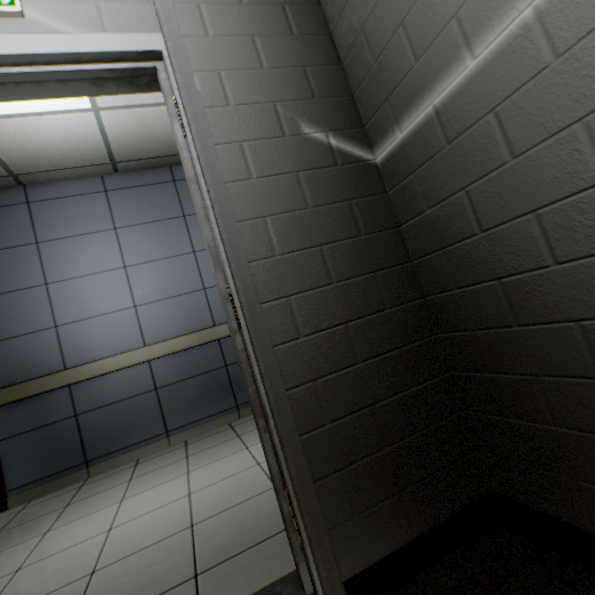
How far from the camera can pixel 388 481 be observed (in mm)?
1444

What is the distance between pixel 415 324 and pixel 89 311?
3.82 metres

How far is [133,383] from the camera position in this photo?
416cm

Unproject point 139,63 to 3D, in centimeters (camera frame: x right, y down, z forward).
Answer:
(-64, -96, 143)

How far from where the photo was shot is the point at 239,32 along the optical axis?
5.07 feet

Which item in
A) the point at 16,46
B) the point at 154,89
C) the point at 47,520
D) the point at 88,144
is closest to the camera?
the point at 16,46

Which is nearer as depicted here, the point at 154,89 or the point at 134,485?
the point at 154,89

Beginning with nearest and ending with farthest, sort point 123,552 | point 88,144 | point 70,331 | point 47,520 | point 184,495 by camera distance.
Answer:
point 123,552 → point 184,495 → point 47,520 → point 88,144 → point 70,331

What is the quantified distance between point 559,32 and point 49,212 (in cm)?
480

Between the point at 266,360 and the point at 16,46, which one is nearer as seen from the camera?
the point at 266,360

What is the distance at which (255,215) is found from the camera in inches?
56.7

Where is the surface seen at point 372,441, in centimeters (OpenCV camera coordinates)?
(29, 55, 145)

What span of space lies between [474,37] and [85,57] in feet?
4.52

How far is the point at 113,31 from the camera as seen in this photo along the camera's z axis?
1375 mm

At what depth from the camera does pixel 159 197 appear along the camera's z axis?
454cm

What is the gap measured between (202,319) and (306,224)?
10.7 feet

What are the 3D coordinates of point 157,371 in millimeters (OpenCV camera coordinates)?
(-1611, 836, 4245)

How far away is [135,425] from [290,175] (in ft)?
12.0

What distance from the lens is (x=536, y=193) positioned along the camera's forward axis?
104 centimetres

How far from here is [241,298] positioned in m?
0.98

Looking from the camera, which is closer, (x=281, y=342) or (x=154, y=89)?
(x=281, y=342)

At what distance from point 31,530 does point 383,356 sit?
310 cm

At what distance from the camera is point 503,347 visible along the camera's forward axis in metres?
1.31
